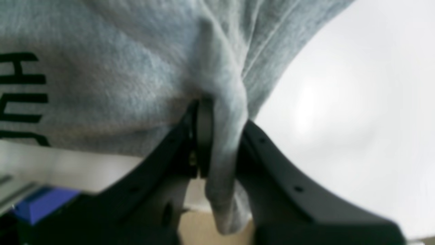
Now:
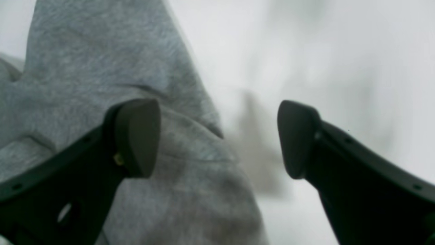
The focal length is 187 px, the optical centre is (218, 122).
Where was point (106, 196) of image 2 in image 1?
on the gripper
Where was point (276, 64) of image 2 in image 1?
out of view
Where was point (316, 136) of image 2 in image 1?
on the gripper
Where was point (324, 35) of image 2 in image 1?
out of view
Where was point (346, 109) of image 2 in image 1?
out of view
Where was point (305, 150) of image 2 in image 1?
on the gripper
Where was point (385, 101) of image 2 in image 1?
out of view
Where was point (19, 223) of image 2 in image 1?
on the gripper
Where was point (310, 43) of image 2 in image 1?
out of view
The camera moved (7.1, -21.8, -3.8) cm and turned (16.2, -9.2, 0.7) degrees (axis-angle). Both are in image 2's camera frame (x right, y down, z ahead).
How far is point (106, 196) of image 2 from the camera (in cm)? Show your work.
Same point in image 1: it moves with the camera, so can't triangulate
Depth by eye ≈ 7.0 cm
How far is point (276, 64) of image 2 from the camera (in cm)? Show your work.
Same point in image 1: out of view, so can't triangulate
Depth by eye ≈ 15.1 cm
